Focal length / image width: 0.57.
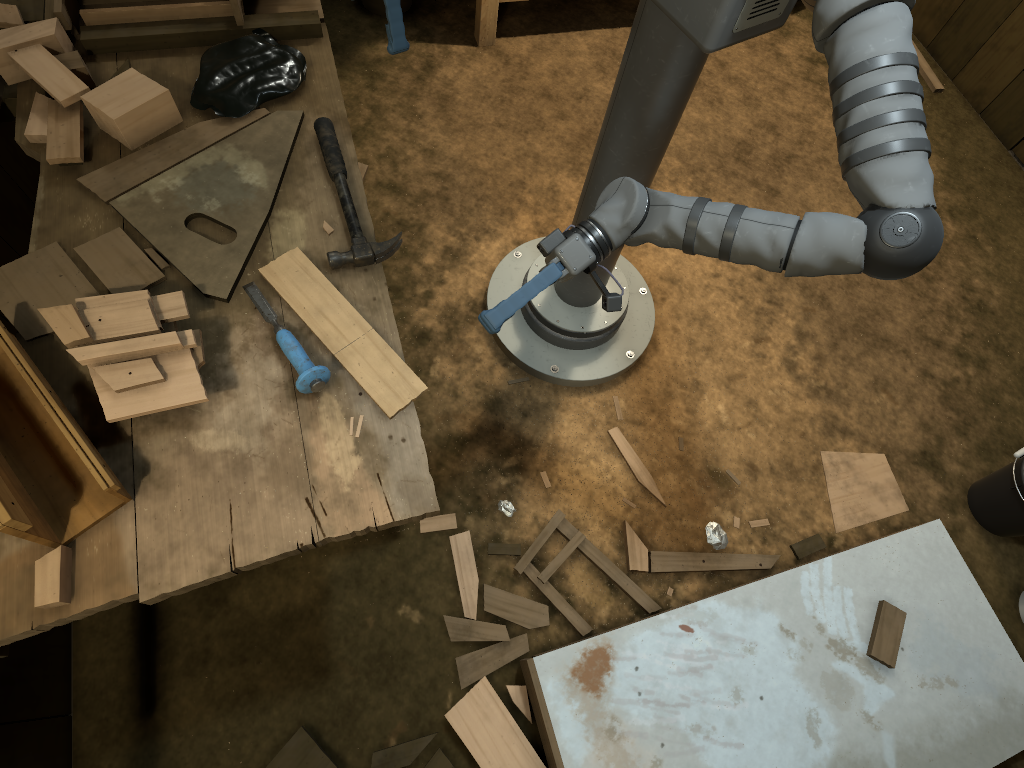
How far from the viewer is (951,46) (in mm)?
2652

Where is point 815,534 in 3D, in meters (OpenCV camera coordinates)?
(0.865, 0.429, 1.704)

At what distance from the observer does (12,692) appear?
3.806 ft

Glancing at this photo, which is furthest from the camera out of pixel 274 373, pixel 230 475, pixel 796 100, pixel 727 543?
pixel 796 100

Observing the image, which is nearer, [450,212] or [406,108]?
[450,212]

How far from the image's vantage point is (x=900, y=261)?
0.70 metres

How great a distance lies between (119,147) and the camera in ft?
3.40

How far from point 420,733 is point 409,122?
6.427ft

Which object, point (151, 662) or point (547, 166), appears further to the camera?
point (547, 166)

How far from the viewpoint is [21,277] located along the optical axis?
0.91m

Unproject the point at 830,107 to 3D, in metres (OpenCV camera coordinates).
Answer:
(1.337, -1.161, 2.511)

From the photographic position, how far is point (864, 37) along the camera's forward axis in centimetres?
70.5

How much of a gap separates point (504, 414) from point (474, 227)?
2.259ft

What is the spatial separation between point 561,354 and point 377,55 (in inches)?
57.80

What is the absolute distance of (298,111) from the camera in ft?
3.62

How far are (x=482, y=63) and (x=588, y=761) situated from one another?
2376mm

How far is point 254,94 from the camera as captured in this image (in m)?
1.09

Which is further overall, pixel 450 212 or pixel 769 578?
pixel 450 212

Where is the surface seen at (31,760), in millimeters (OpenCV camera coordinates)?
(-940, 737, 1170)

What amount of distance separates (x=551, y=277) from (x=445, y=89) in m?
1.81

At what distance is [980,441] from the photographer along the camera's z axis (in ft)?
6.23

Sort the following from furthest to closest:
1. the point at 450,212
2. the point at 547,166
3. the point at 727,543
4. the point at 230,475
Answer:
the point at 547,166 > the point at 450,212 > the point at 727,543 > the point at 230,475

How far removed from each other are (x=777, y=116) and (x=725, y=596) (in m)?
1.97
